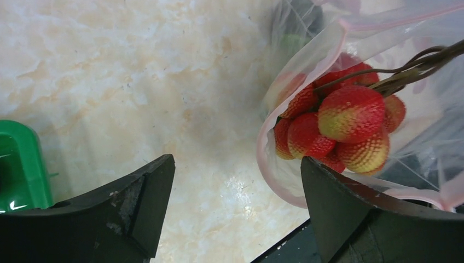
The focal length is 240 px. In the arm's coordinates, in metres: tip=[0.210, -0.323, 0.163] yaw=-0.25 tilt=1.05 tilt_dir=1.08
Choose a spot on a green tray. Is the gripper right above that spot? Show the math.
Green tray: at (23, 199)
Where the gripper would land: (186, 162)
Gap right in the image ≈ -0.155 m
Gap up in the image ≈ -0.037 m
Image right, in the arm's axes = (cos(yaw), sin(yaw)) = (cos(-0.25), sin(-0.25)) = (0.969, -0.247)
Image up, in the arm's axes = (-sin(yaw), cos(yaw)) = (0.247, 0.969)
Move = gap right × image right + gap up × image up = -0.155 × (0.969, -0.247) + (-0.037) × (0.247, 0.969) = (-0.159, 0.002) m
Target = tip + move = (0.210, -0.323) + (-0.159, 0.002) = (0.051, -0.321) m
Distance to move = √((-0.159)² + 0.002²) = 0.159 m
Lined up (within 0.02 m)? 0.159 ≥ 0.02, so no
